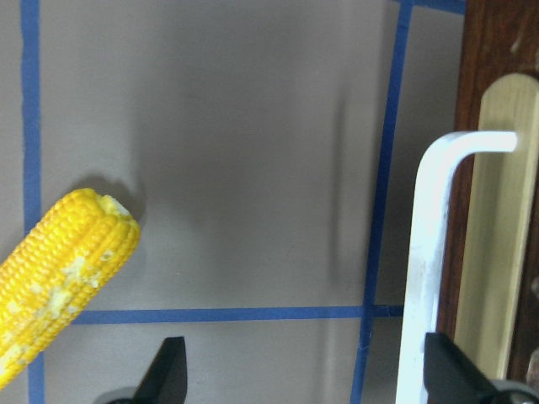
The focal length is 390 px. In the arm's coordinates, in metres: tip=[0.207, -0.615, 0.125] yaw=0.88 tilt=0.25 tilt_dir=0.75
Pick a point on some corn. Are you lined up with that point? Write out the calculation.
Corn: at (87, 236)
Where the gripper would land: (246, 257)
Offset right in the image ≈ -0.097 m
Offset up in the image ≈ 0.033 m
Image right, in the arm's axes = (cos(yaw), sin(yaw)) = (cos(0.88), sin(0.88)) = (0.637, 0.771)
Image up, in the arm's axes = (-sin(yaw), cos(yaw)) = (-0.771, 0.637)
Move = offset right × image right + offset up × image up = -0.097 × (0.637, 0.771) + 0.033 × (-0.771, 0.637) = (-0.087, -0.054) m
Target = tip + move = (0.207, -0.615) + (-0.087, -0.054) = (0.120, -0.669) m
Distance to move = √((-0.087)² + (-0.054)²) = 0.102 m
Lined up (within 0.02 m)? 0.102 ≥ 0.02, so no
